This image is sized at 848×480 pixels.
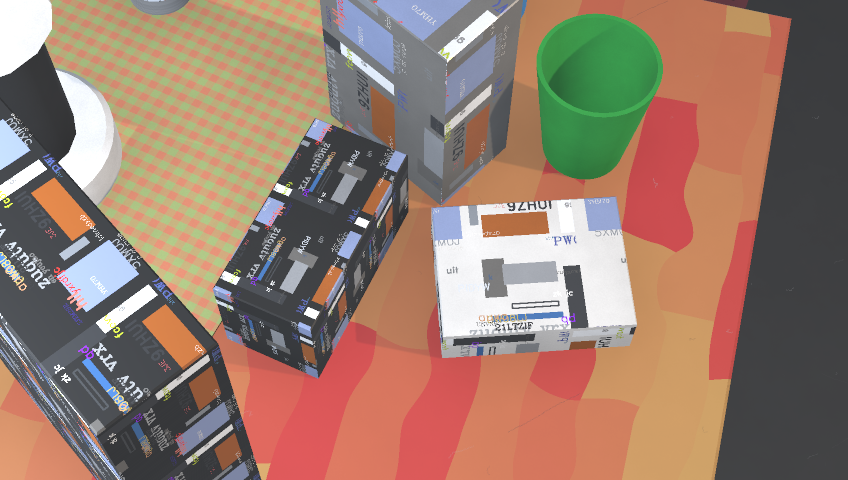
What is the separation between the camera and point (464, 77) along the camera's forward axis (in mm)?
746

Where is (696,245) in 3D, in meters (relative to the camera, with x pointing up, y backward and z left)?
(-0.003, -0.844, -0.172)

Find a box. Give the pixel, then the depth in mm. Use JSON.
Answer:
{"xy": [531, 277], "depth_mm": 795}

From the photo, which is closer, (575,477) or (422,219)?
(575,477)

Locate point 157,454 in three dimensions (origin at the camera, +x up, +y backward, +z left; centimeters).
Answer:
(-8.3, -51.5, 10.3)

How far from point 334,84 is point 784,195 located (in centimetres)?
96.0

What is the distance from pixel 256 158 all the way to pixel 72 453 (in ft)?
0.73

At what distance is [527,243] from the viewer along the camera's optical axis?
2.644 ft

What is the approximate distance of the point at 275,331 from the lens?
76.2 cm

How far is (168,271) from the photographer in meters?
0.83

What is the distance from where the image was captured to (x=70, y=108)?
32.82 inches

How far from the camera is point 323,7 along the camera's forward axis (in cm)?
78.2

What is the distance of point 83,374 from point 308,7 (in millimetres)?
500

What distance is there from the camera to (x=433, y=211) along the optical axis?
816 millimetres

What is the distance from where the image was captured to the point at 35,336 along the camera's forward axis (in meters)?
0.48

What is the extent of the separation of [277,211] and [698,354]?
0.27m

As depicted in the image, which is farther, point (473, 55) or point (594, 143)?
point (594, 143)

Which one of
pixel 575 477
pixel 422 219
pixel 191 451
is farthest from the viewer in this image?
pixel 422 219
